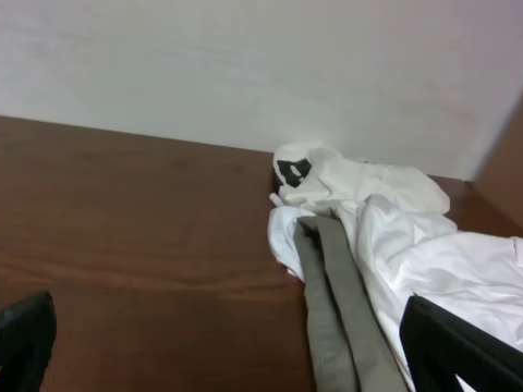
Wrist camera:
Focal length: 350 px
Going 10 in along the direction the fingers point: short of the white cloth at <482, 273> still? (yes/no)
No
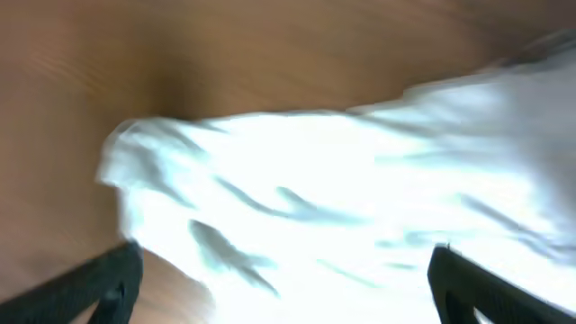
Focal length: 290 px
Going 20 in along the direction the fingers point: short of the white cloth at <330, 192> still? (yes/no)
No
